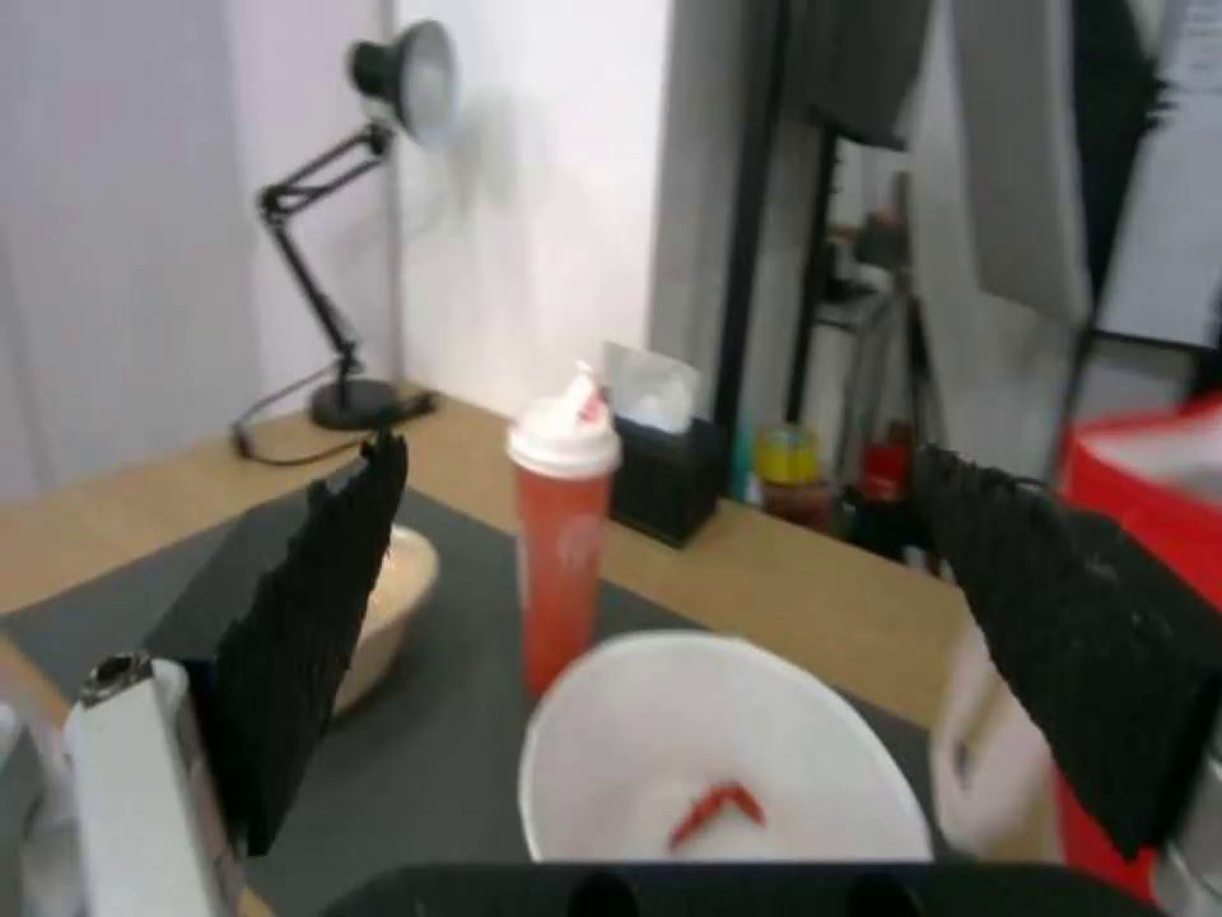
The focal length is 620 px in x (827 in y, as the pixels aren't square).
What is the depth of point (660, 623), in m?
0.649
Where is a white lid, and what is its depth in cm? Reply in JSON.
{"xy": [561, 437], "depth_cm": 48.0}
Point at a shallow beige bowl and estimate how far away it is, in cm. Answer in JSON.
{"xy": [409, 568], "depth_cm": 57.8}
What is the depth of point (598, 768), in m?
0.439
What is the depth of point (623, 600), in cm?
68.2
